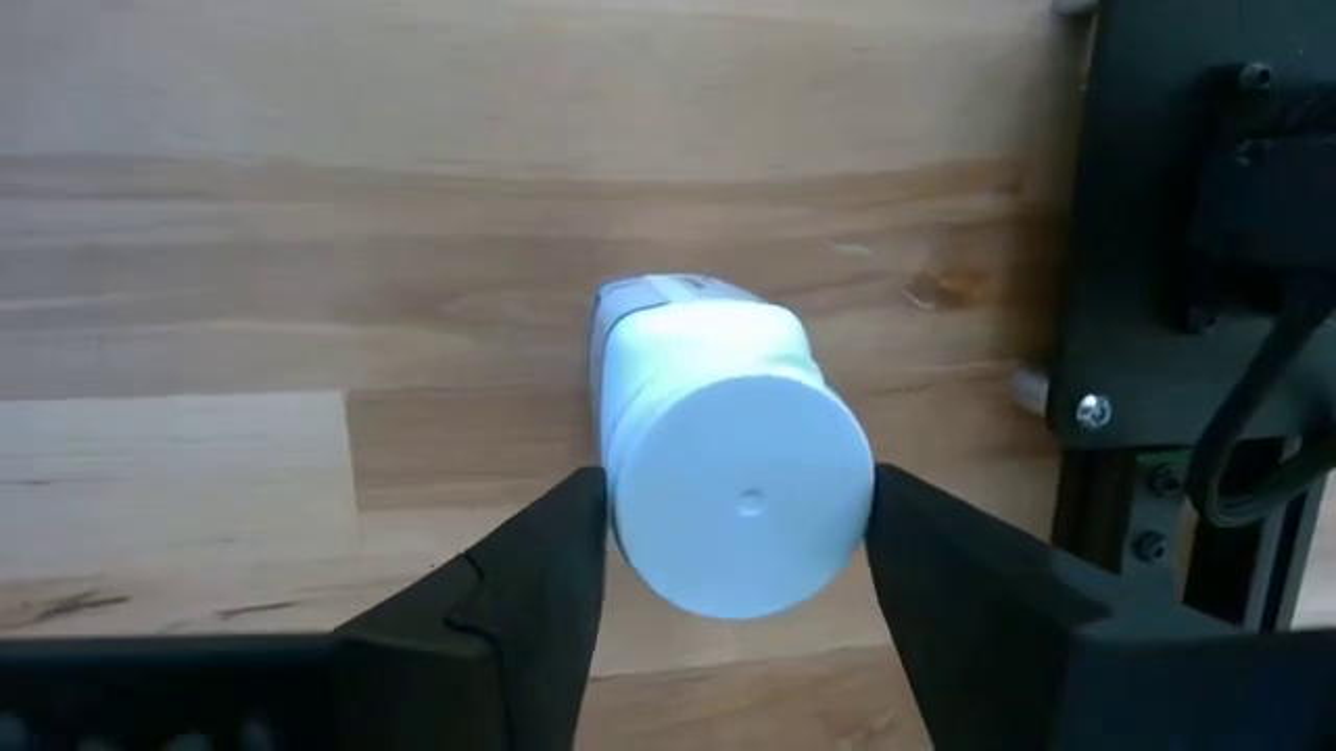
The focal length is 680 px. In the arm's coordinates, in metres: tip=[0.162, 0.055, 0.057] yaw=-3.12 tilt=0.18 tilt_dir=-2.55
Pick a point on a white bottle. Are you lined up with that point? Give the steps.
White bottle: pixel (735, 451)
Spot straight below the gripper: (746, 490)
Offset right in the picture ≈ -0.006 m
Offset up in the picture ≈ 0.013 m
Picture right, in the arm's axes = (cos(yaw), sin(yaw)) = (cos(-3.12), sin(-3.12)) = (-1.000, -0.022)
Picture up, in the arm's axes = (-sin(yaw), cos(yaw)) = (0.022, -1.000)
Move = offset right × picture right + offset up × picture up = -0.006 × (-1.000, -0.022) + 0.013 × (0.022, -1.000) = (0.006, -0.013) m
New position = tip + move = (0.162, 0.055) + (0.006, -0.013) = (0.168, 0.042) m
Length of the move = √(0.006² + (-0.013)²) = 0.014 m
Lined up (within 0.02 m)? 0.014 < 0.02, so yes
